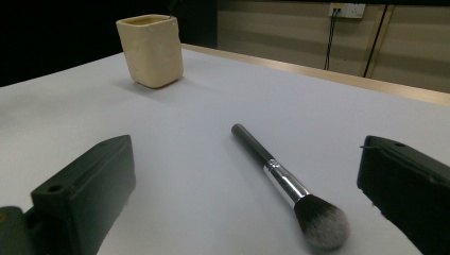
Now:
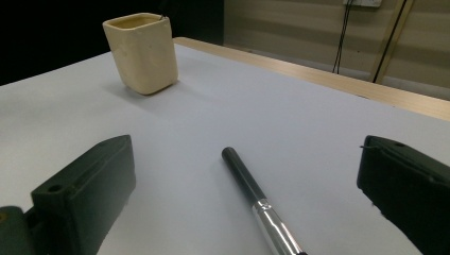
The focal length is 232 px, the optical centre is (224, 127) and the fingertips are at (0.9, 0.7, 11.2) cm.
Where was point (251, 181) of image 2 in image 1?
[260, 148]
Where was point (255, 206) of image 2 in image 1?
[266, 166]
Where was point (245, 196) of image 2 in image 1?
[256, 161]
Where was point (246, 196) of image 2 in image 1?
[257, 160]
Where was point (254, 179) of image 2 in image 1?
[263, 146]
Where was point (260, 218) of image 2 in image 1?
[272, 174]
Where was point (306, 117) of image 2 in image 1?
[304, 102]
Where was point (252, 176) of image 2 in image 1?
[261, 145]
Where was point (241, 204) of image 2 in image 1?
[252, 169]
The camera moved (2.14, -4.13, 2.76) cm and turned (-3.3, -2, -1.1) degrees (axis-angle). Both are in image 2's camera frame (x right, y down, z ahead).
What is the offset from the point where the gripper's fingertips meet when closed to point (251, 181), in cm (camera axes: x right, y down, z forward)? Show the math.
Same point in image 1: (260, 148)
Lens distortion: small
With the camera's turn undone = (260, 148) rotated by (3.3, 2, 1.1) degrees = (268, 135)
Disparity in y = 135 − 181 = -46 px
Pixels from centre = 135 − 127 = 8 px
Depth = (focal length × move down − pixels from centre × move ahead) / disparity = (232 × (-4.13) − 8 × 2.76) / (-46) = (-958.16 − 22.08) / (-46) = -980.24 / (-46) = 21.3 cm
Right of the camera = (x − centre x) × depth / focal length = (251 − 224) × 21.3 / 232 = 2.5 cm
Down from the camera = (y − centre y) × depth / focal length = (181 − 127) × 21.3 / 232 = 5.0 cm
From the fingertips = (right, down, depth) − fingertips = (2.5, 5.0, 21.3) − (0.9, 0.7, 11.2) = (1.6, 4.3, 10.1) cm
Is that point where the fingertips would close? no
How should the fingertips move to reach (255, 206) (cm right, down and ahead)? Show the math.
Same point in image 1: (266, 166)
Lens distortion: small
With the camera's turn undone = (266, 166) rotated by (3.3, 2, 1.1) degrees = (273, 153)
Disparity in y = 153 − 206 = -53 px
Pixels from centre = 153 − 127 = 26 px
Depth = (focal length × move down − pixels from centre × move ahead) / disparity = (232 × (-4.13) − 26 × 2.76) / (-53) = (-958.16 − 71.76) / (-53) = -1029.92 / (-53) = 19.4 cm
Right of the camera = (x − centre x) × depth / focal length = (255 − 224) × 19.4 / 232 = 2.6 cm
Down from the camera = (y − centre y) × depth / focal length = (206 − 127) × 19.4 / 232 = 6.6 cm
From the fingertips = (right, down, depth) − fingertips = (2.6, 6.6, 19.4) − (0.9, 0.7, 11.2) = (1.7, 5.9, 8.2) cm
Is that point where the fingertips would close? no
